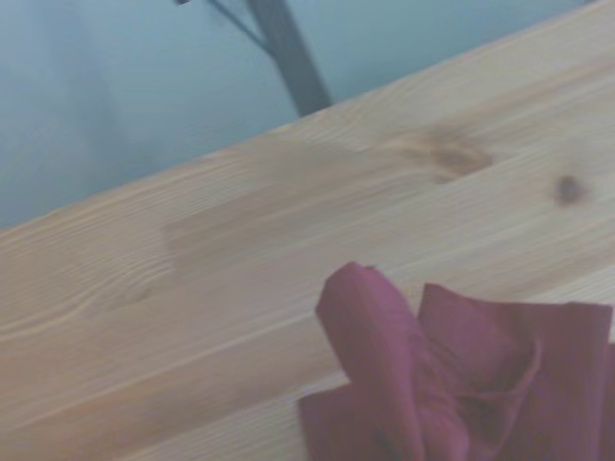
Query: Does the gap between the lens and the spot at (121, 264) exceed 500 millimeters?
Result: Nope.
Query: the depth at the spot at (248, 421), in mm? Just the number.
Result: 285
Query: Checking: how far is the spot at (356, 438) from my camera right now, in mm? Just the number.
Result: 274
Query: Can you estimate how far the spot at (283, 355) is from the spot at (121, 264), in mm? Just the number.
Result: 112
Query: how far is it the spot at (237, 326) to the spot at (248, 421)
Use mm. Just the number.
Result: 50
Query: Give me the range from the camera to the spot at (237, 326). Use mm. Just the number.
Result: 311
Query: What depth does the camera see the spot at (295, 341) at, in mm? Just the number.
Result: 303
